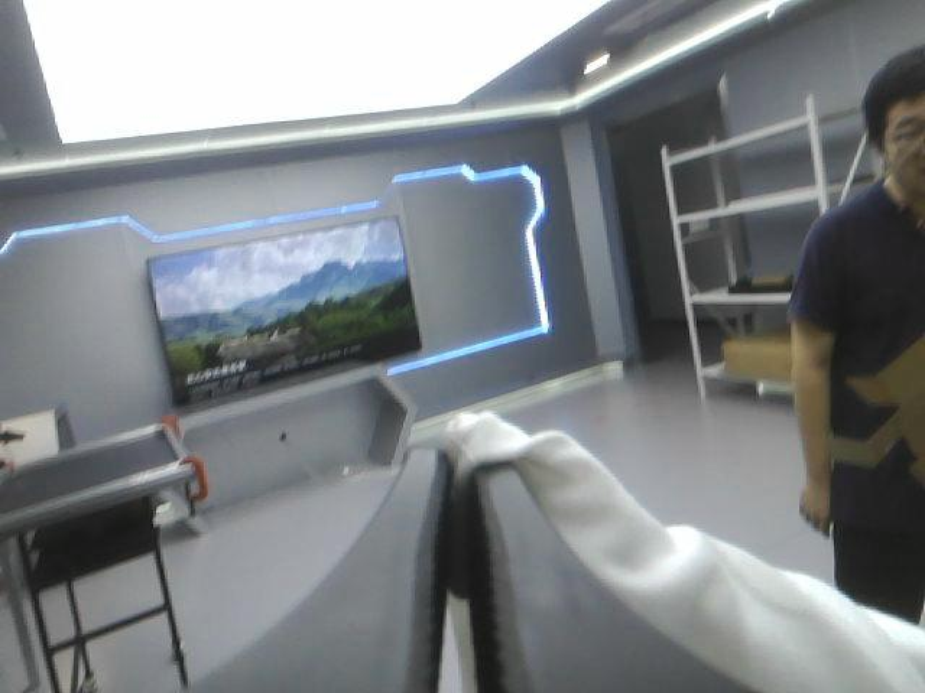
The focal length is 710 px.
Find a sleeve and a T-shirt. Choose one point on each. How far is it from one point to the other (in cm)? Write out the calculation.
Sleeve: pixel (814, 302), depth ≈ 132.9 cm
T-shirt: pixel (859, 289), depth ≈ 126.1 cm
Difference in the image plane ≈ 4.9 cm
Depth difference = 132.9 − 126.1 = 6.8 cm
Total distance = √(difference in the image plane² + depth difference²) = √(4.9² + 6.8²) = 8.4 cm
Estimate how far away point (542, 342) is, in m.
6.52
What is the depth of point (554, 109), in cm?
661.2
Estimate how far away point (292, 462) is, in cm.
513.6
